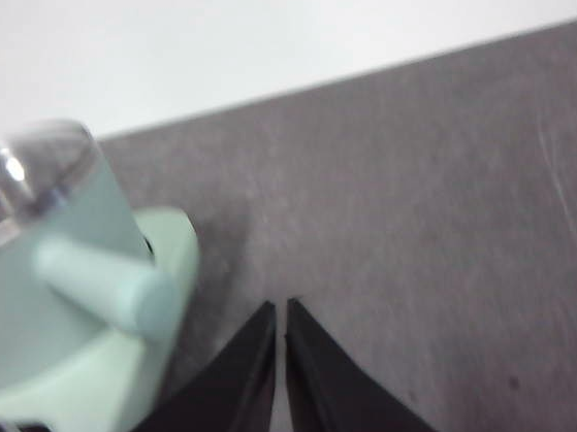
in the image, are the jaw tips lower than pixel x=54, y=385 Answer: no
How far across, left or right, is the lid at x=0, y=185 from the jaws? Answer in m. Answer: 0.170 m left
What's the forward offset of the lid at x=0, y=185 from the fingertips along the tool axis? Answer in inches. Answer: approximately 6.6 in
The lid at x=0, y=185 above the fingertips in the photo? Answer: yes
